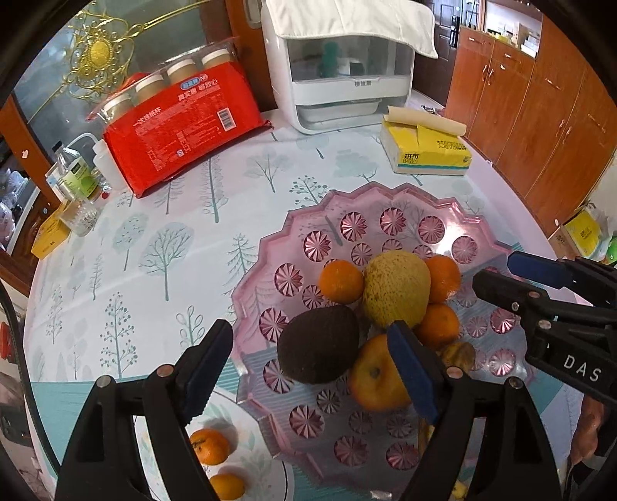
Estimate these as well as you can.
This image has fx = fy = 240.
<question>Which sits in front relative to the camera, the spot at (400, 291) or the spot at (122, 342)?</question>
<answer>spot at (400, 291)</answer>
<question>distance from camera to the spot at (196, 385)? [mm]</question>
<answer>72</answer>
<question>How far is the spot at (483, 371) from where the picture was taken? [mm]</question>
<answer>157</answer>
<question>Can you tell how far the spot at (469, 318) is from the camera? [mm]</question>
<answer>196</answer>
